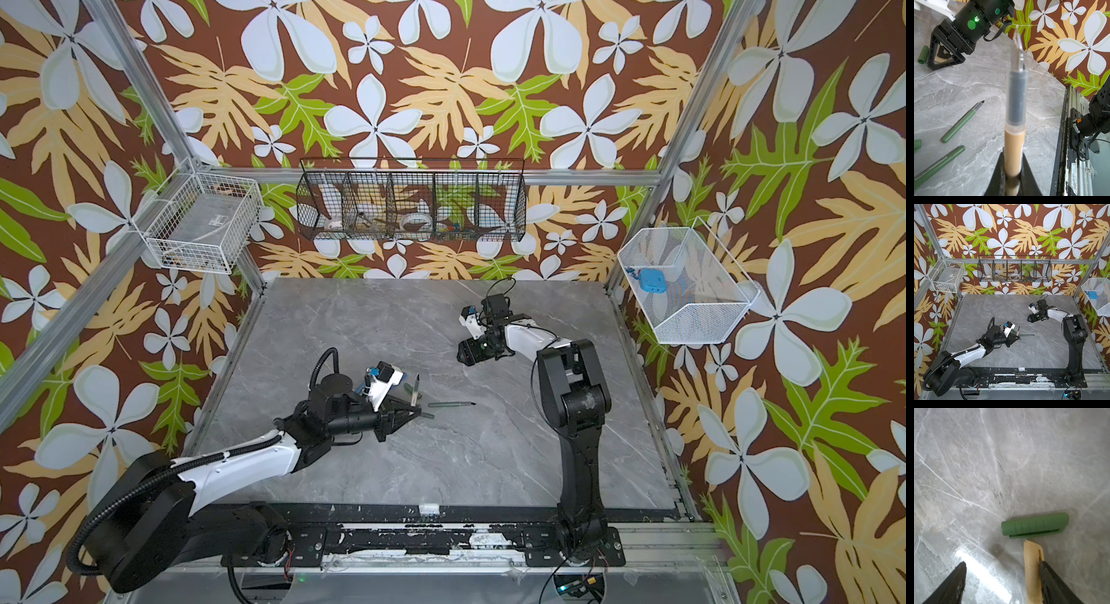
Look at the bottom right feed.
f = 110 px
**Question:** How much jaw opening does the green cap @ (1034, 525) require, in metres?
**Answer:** Looks like 0.019 m.

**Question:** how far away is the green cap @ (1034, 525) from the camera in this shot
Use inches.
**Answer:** The depth is 3.8 in.

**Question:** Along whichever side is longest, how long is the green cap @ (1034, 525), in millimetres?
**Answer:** Approximately 58 mm.

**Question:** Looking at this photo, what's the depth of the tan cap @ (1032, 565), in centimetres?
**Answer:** I'd estimate 9.6 cm.

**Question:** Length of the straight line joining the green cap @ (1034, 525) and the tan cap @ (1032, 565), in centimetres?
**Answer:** Best guess: 3.3 cm.

